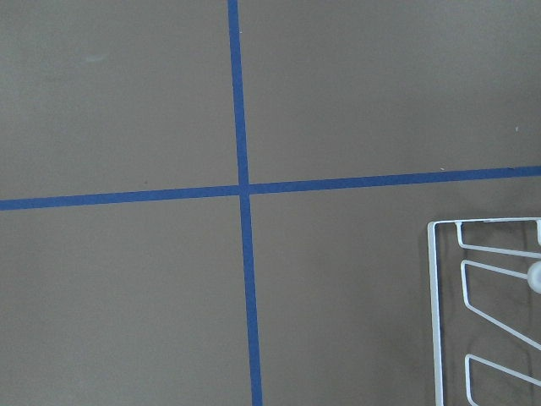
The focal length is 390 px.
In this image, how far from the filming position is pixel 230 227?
0.39 metres

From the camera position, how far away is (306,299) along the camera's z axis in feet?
1.28

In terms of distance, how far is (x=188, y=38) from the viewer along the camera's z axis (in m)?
0.40

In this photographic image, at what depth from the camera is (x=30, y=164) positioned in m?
0.40

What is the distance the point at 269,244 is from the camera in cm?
39.3

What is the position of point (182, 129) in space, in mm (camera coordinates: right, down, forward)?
(-90, -76, 399)

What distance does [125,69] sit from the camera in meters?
0.40

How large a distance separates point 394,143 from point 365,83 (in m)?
0.07

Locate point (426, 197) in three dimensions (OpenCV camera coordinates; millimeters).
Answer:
(156, -7, 393)

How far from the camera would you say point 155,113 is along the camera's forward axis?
400mm

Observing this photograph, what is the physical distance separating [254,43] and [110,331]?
325mm

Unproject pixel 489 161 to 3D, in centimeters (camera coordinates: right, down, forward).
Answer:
(22.0, -4.4, 39.4)

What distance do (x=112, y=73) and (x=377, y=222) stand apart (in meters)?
0.31

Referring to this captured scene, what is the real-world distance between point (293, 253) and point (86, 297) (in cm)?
21.3

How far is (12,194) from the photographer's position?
400 mm

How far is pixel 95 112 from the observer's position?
401mm

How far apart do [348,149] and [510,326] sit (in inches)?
9.26

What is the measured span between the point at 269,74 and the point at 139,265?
0.768 ft
